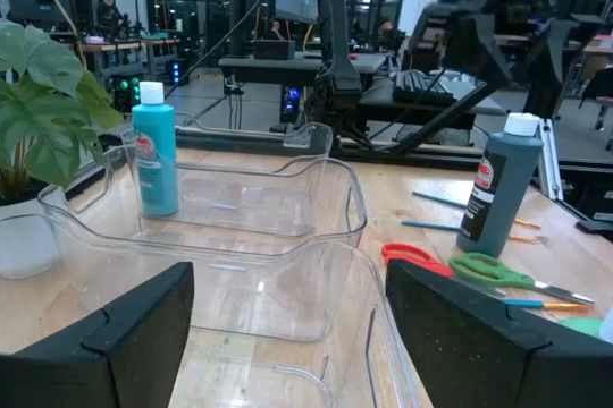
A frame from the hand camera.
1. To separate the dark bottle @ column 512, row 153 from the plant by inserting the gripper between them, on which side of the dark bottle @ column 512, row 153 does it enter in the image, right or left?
left
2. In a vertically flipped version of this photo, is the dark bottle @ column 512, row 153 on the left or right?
right
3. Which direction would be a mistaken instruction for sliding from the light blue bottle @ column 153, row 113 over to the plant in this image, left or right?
right
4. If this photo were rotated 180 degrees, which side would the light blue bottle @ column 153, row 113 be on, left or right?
right
